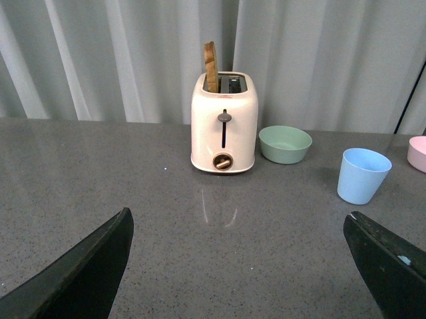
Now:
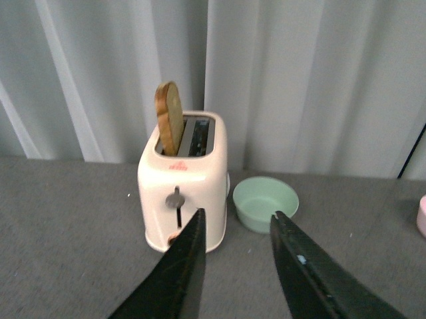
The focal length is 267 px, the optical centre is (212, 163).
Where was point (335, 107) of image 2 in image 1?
[339, 69]
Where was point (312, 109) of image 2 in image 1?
[321, 71]
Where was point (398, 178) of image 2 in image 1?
[393, 133]
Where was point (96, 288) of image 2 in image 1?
[159, 194]
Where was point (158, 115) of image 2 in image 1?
[206, 63]
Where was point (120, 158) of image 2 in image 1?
[158, 119]
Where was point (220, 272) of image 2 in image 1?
[253, 186]
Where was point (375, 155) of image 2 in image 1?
[373, 112]
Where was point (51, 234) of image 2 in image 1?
[114, 165]
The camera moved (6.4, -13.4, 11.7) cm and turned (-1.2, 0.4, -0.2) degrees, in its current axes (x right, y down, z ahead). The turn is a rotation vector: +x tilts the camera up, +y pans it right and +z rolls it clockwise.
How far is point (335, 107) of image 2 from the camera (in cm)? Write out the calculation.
In image 1: (339, 69)
Lens distortion: small
With the camera's turn undone = (339, 69) rotated by (1.2, -0.4, 0.2) degrees = (338, 63)
Disparity in y = 63 - 107 = -44 px
Pixels from centre = 63 - 163 = -100 px
Depth = (focal length * move down - pixels from centre * move ahead) / disparity = (267 * (-13.4) - (-100) * 11.7) / (-44) = (-3577.8 - (-1170)) / (-44) = -2407.8 / (-44) = 54.7 cm
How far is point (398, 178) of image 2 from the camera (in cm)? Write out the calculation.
In image 1: (393, 133)
Lens distortion: small
With the camera's turn undone = (393, 133) rotated by (1.2, -0.4, 0.2) degrees = (391, 128)
Disparity in y = 128 - 178 = -50 px
Pixels from centre = 128 - 163 = -35 px
Depth = (focal length * move down - pixels from centre * move ahead) / disparity = (267 * (-13.4) - (-35) * 11.7) / (-50) = (-3577.8 - (-409.5)) / (-50) = -3168.3 / (-50) = 63.4 cm
